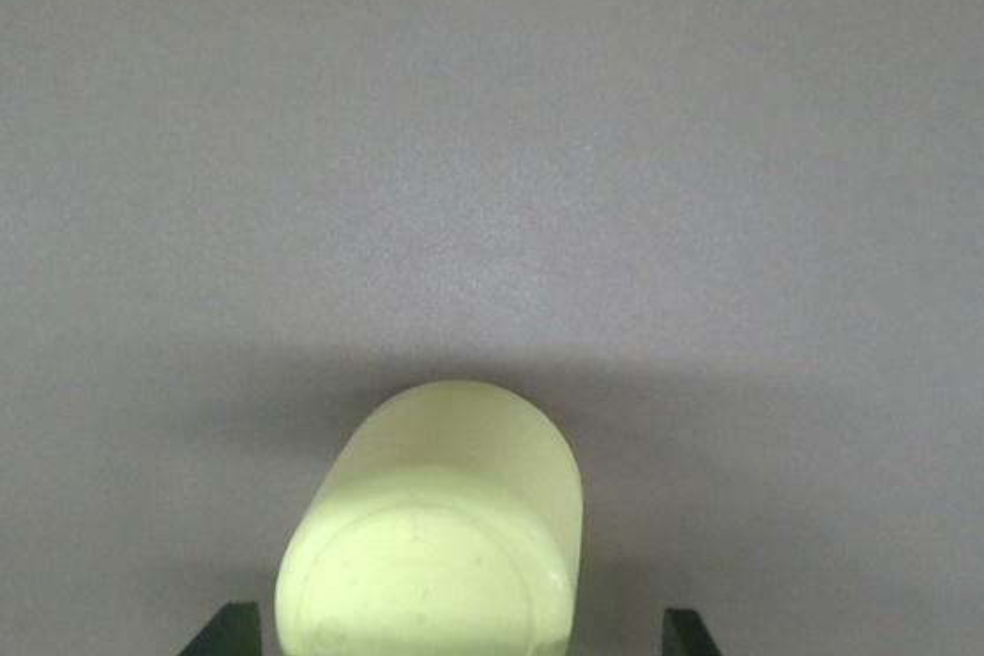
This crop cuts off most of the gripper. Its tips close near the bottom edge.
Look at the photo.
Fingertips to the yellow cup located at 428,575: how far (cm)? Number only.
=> 4.7
